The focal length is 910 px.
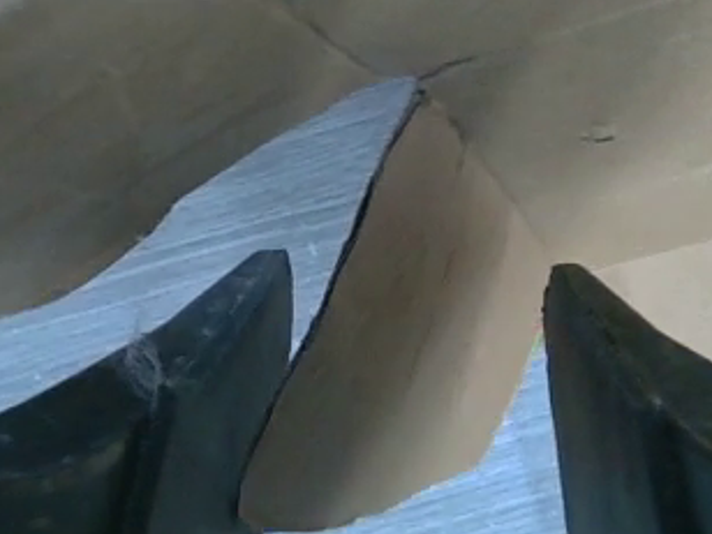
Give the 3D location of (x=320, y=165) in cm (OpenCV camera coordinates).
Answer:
(-1.3, -3.7, 32.7)

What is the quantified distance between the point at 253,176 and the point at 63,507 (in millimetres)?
275

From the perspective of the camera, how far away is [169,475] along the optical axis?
0.085 meters

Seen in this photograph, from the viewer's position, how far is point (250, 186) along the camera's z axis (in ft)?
1.090

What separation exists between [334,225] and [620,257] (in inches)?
4.07

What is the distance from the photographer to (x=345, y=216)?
0.331 meters

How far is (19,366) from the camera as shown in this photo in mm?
358

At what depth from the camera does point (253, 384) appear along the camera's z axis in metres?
0.122

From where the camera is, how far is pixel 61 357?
1.165 ft

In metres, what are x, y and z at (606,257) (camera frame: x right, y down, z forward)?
(0.088, -0.003, 0.315)

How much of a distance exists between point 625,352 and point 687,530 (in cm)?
3.2

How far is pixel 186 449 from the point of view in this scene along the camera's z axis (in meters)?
0.090

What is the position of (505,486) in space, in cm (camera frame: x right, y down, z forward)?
(5.6, 8.1, 34.5)

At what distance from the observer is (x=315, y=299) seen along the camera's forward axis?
338mm

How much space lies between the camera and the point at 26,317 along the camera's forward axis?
354 mm
